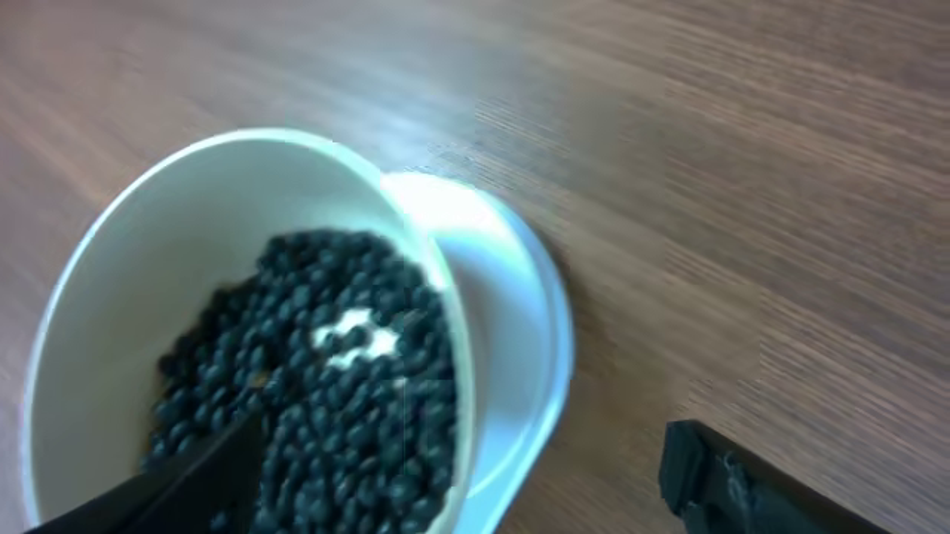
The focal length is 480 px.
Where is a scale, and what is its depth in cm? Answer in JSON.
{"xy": [502, 267], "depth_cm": 18.8}
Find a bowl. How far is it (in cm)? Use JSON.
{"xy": [256, 184], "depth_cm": 18.0}
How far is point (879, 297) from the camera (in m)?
0.177
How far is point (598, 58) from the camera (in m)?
0.228
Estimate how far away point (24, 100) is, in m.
0.384
